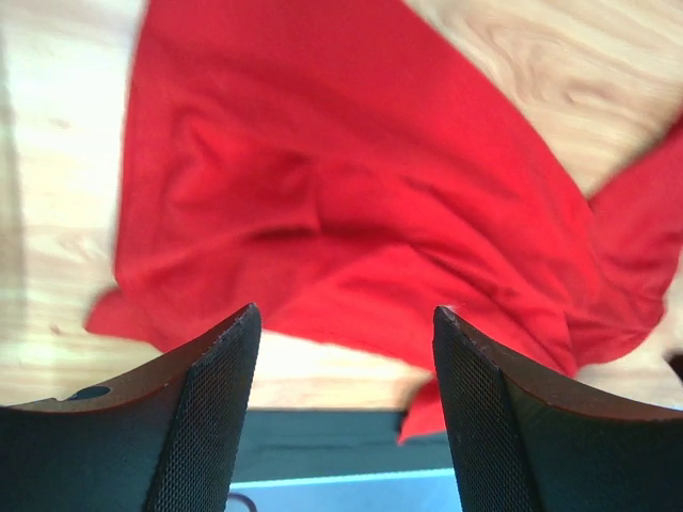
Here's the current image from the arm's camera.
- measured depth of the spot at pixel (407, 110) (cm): 28.7
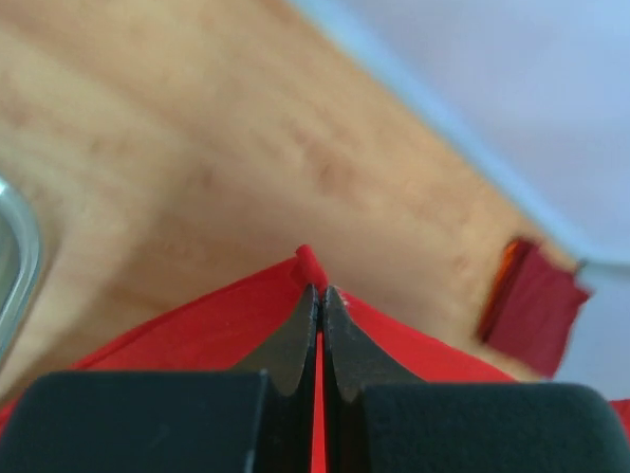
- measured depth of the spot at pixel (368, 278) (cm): 61.0
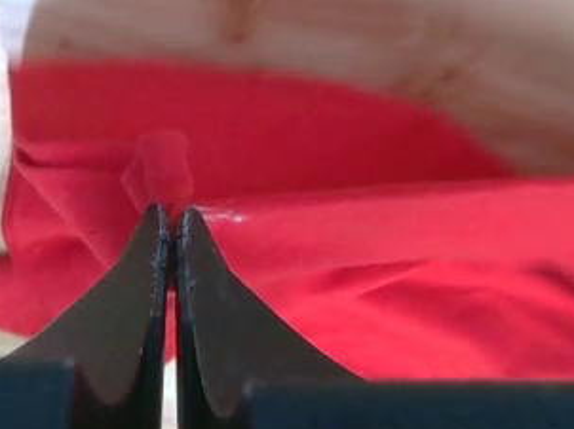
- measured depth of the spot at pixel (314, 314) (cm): 35.9
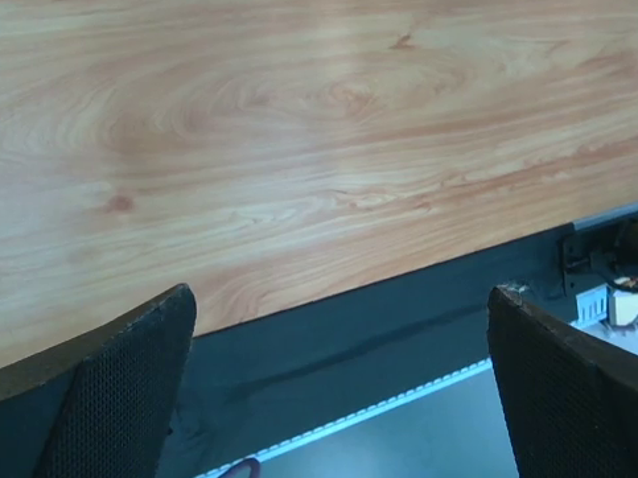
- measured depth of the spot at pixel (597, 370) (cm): 8.7
